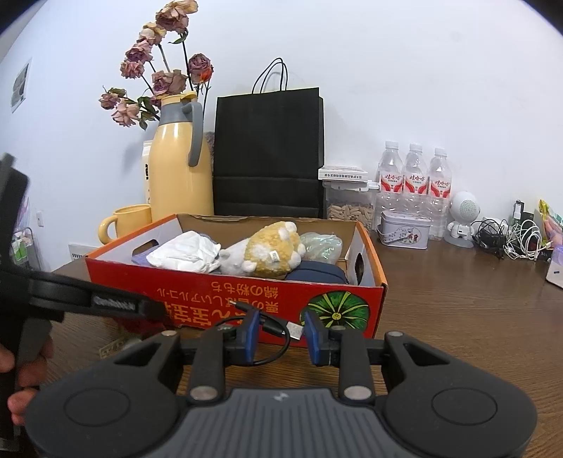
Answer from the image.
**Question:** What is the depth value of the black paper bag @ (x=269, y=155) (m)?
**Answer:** Depth: 0.553 m.

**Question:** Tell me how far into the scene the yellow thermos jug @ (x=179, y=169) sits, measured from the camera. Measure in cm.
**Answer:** Its depth is about 46.1 cm.

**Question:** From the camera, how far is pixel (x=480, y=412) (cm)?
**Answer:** Depth: 3.9 cm.

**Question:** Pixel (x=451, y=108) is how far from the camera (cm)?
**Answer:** Pixel (x=451, y=108) sits about 49.1 cm away.

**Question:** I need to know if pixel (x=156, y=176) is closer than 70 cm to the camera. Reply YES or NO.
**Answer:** YES

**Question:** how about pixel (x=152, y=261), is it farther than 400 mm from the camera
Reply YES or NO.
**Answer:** NO

